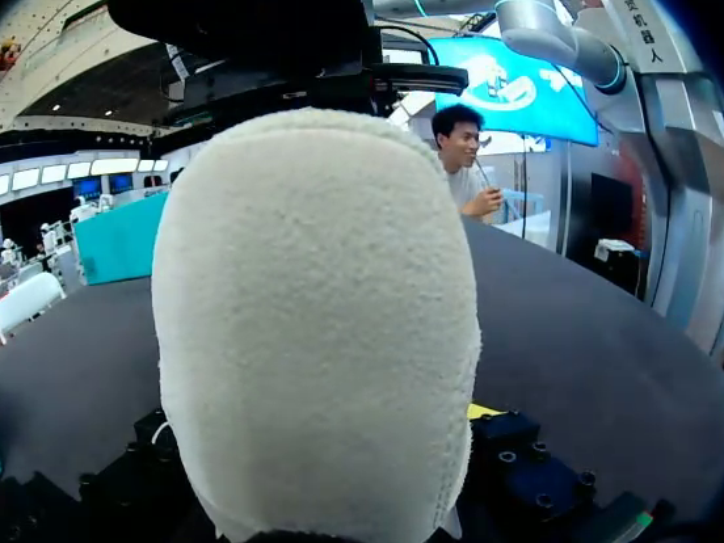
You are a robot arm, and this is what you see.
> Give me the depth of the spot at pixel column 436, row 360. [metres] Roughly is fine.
0.04
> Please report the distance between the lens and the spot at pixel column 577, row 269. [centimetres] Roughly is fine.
34
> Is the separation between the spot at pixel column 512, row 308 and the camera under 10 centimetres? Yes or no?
no
